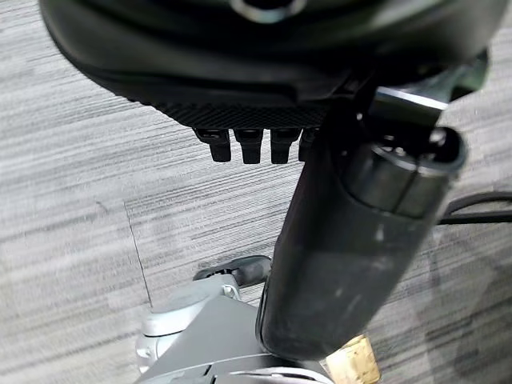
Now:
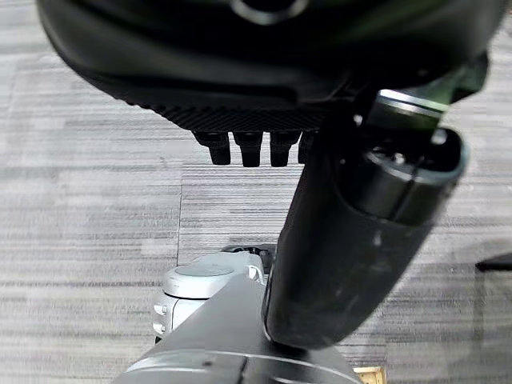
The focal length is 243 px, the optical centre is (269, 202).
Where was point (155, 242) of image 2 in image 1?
[121, 293]
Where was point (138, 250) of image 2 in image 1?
[105, 306]
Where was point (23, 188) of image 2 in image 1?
out of view
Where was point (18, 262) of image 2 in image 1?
out of view
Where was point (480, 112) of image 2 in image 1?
hidden
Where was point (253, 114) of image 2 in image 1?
on the gripper
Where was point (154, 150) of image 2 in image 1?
[88, 195]
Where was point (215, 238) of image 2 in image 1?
[184, 270]
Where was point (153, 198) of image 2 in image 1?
[104, 247]
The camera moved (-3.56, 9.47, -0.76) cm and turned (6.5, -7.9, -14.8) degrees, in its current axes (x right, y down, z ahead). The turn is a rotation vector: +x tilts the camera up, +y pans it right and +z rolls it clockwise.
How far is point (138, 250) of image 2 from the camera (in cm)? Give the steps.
In image 1: (105, 306)
Lens distortion: small
Corrected for the turn = (105, 306) rotated by (-6.5, 7.9, 14.8) degrees = (121, 289)
Disparity in y = 289 − 250 = 39 px
Pixels from centre = 289 − 202 = 87 px
Depth = (focal length × move down − pixels from centre × move ahead) ÷ disparity = (243 × 9.47 − 87 × (-0.76)) ÷ 39 = (2301.21 − (-66.12)) ÷ 39 = 2367.33 ÷ 39 = 60.7 cm
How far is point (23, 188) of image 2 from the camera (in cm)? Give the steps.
In image 1: out of view, so can't triangulate
Estimated depth ≈ 64.1 cm
